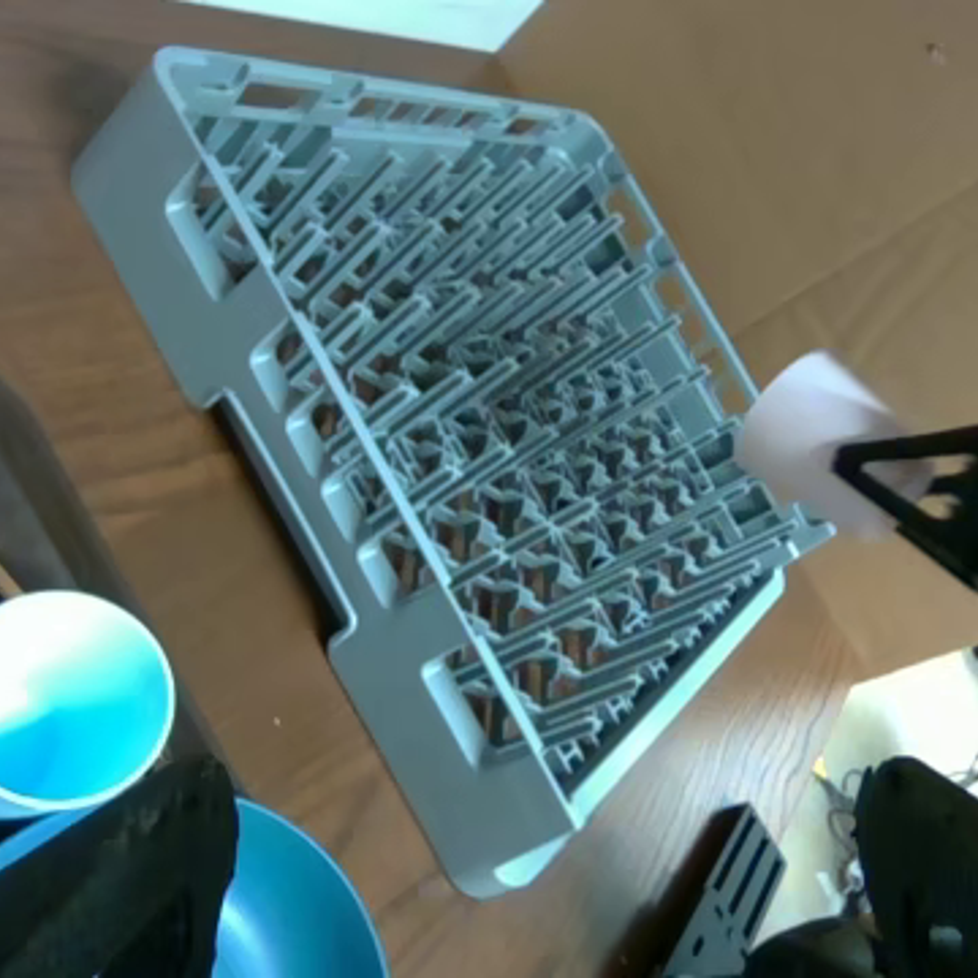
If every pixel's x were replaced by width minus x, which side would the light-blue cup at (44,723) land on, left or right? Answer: right
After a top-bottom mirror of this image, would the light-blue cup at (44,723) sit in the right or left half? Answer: left
